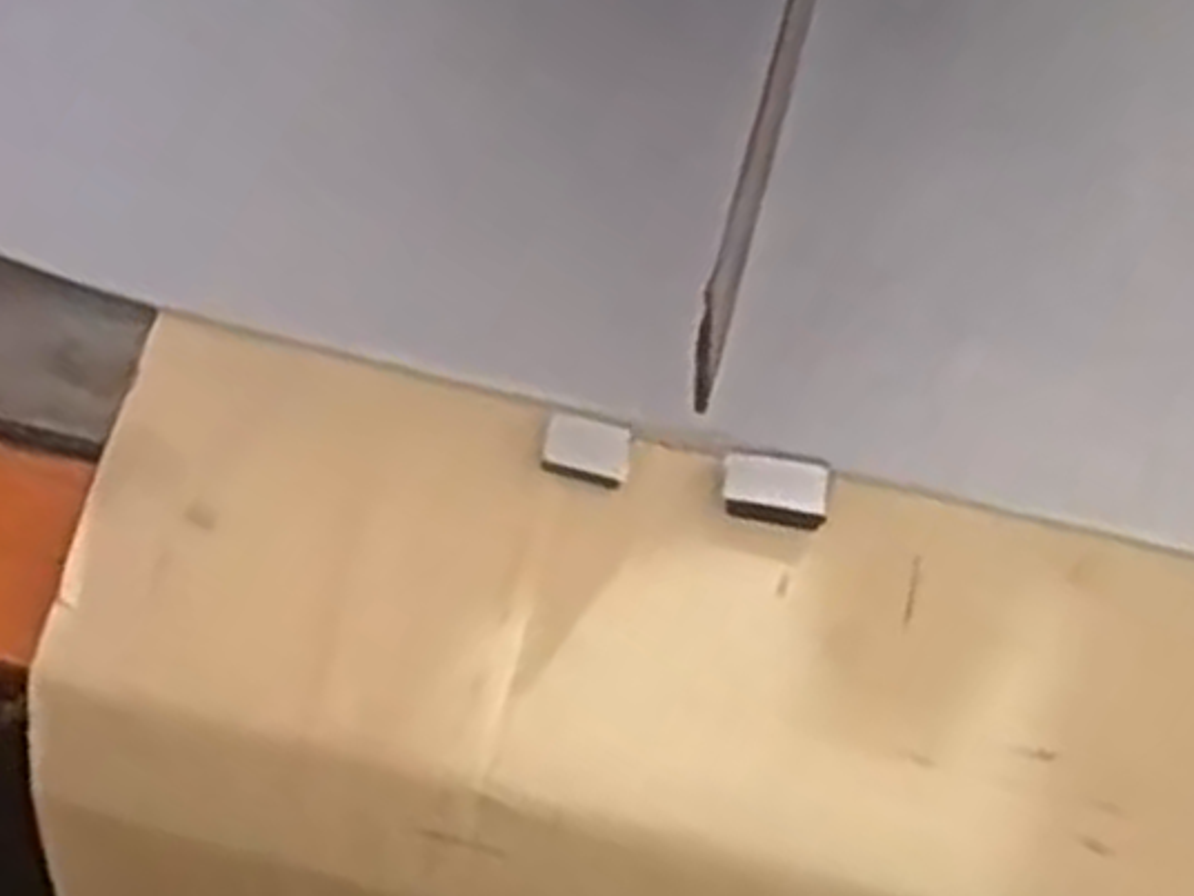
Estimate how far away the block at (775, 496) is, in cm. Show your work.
Edges: (720, 481), (830, 497)
Actual size ≈ 2.4 cm
Size in the image = sqrt((830 - 720)^2 + (497 - 481)^2) = 111 px
Focal length ≈ 1700 px
Distance from the camera = focal length * actual size / size in the image = 1700 * 2.4 / 111 = 36.8 cm
